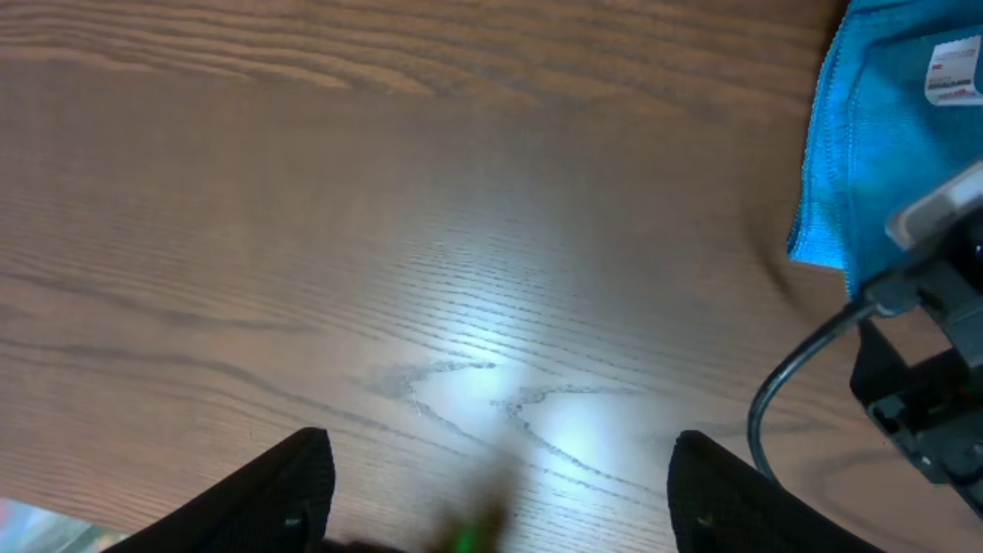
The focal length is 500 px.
Is the sky-blue cloth near (x=893, y=143) to the gripper's left or to its right?
=> right
Estimate how much forward motion is left before the fingertips come level with the tag near (x=949, y=77). [millimetres] A rough figure will do.
=> 198 mm
To point the jaws dead-on at the tag near (x=949, y=77), how much should they move horizontally and vertically in the gripper frame in millimetres? A rough figure will do.
=> right by 229 mm, then up by 53 mm
